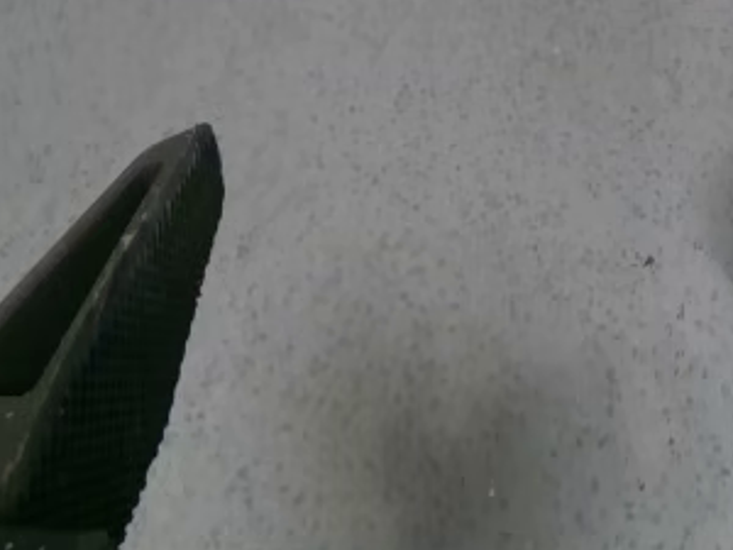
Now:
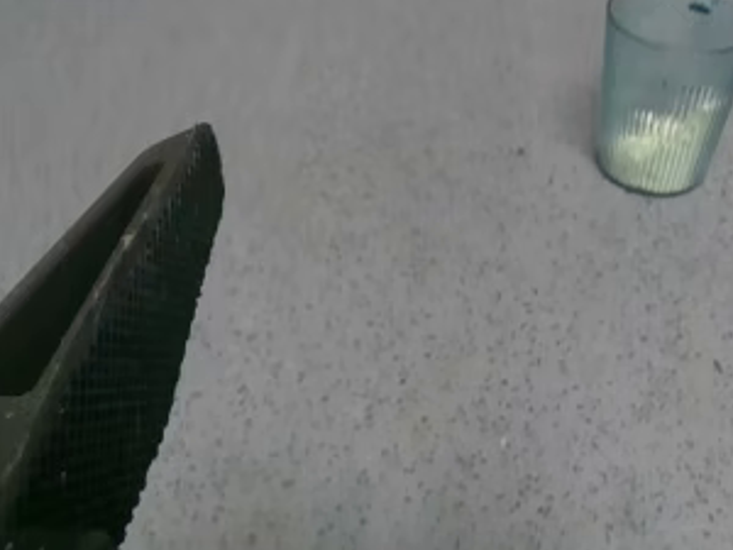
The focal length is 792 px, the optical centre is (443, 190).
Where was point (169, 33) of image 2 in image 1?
[257, 27]
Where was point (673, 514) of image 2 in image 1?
out of view
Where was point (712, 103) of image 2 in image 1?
out of view
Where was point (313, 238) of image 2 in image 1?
[385, 360]
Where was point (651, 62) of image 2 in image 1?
out of view
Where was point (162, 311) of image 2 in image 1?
on the gripper
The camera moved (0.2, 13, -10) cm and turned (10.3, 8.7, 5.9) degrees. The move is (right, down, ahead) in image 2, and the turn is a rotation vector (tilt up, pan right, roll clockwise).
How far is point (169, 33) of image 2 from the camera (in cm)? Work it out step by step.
Match in image 1: (257, 27)
Lens distortion: small
Without the rotation = (257, 27) rotated by (-10.3, -8.7, -5.9) degrees = (120, 194)
Parallax in y = 194 - 33 = 161 px
Pixels from centre = 194 - 190 = 4 px
Depth = (focal length · move down - pixels from centre · move ahead) / parallax = (792 · 13 - 4 · (-10)) / 161 = (10296 - (-40)) / 161 = 10336 / 161 = 64.2 cm
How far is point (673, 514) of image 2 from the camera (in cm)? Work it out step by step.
Match in image 1: out of view, so can't triangulate
Depth ≈ 33.6 cm
